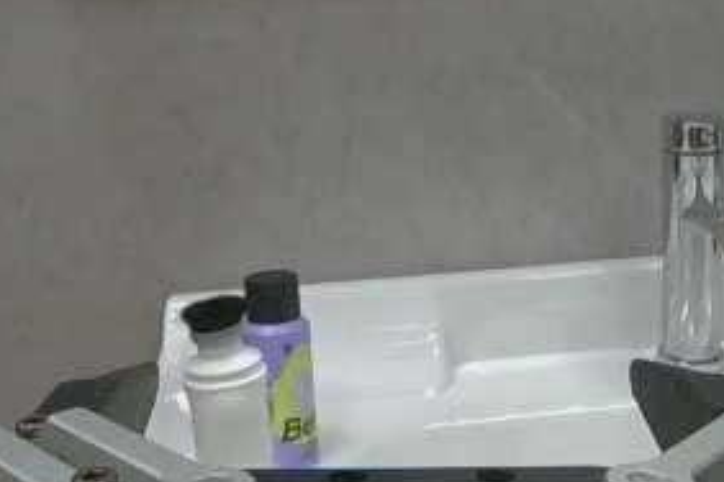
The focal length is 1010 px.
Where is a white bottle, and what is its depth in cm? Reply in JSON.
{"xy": [224, 378], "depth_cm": 45.2}
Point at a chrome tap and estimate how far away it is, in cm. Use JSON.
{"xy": [704, 239], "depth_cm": 71.3}
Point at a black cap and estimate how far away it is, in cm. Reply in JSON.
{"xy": [275, 288], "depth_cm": 60.8}
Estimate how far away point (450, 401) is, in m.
0.727
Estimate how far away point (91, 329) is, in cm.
80.1
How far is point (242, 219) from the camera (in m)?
0.793
